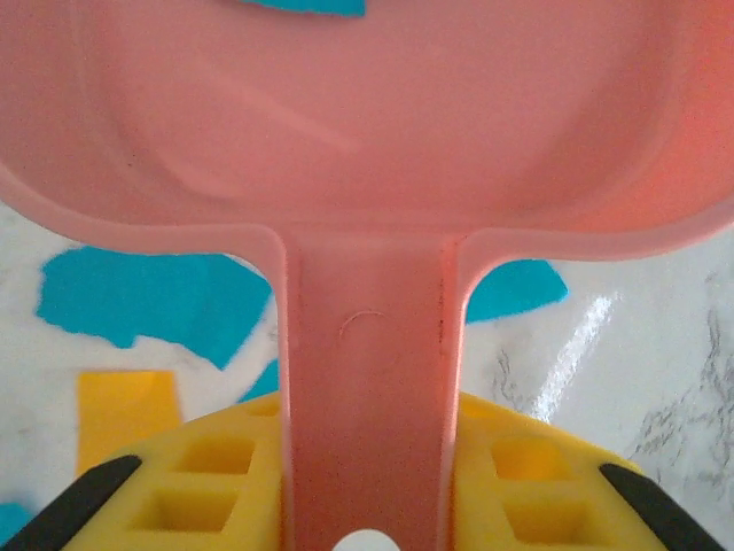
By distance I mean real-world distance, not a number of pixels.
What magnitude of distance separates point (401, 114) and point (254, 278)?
0.121 m

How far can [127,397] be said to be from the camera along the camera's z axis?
18.8 cm

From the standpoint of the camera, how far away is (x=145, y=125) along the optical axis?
9.3 cm

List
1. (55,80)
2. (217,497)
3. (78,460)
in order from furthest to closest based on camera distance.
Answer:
(78,460) > (55,80) > (217,497)

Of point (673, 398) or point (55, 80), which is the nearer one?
point (55, 80)

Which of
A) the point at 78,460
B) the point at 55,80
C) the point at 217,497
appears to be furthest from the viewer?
the point at 78,460

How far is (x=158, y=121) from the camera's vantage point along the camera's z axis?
93mm

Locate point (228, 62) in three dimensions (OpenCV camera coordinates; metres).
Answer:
(-0.029, -0.044, 0.093)

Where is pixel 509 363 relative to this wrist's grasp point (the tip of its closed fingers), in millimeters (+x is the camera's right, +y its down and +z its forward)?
(63, 10, 104)

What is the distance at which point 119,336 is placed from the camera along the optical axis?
7.46 inches

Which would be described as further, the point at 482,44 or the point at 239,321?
the point at 239,321

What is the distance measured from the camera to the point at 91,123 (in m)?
0.087

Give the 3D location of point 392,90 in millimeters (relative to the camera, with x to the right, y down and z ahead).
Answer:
(6, -38, 93)

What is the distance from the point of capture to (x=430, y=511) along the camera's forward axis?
0.199 ft

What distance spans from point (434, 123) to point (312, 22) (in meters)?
0.033

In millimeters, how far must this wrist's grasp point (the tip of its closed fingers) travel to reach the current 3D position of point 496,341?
119

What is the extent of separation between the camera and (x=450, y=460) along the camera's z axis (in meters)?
0.062

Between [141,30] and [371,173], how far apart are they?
56 mm

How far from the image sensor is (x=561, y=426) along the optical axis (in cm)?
20.0

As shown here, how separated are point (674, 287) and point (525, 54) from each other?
0.549 feet

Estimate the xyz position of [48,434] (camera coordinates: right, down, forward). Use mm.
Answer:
(-132, 67, 185)

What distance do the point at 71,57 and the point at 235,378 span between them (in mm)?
136

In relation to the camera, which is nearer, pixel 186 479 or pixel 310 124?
pixel 186 479

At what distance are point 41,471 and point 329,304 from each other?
0.644ft

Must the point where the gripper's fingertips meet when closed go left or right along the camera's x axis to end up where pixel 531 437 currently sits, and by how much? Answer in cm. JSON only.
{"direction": "right", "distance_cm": 2.3}

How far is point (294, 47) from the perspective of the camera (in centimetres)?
9.3

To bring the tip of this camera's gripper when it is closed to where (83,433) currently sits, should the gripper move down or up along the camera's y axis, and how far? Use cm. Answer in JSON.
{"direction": "down", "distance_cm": 3.7}
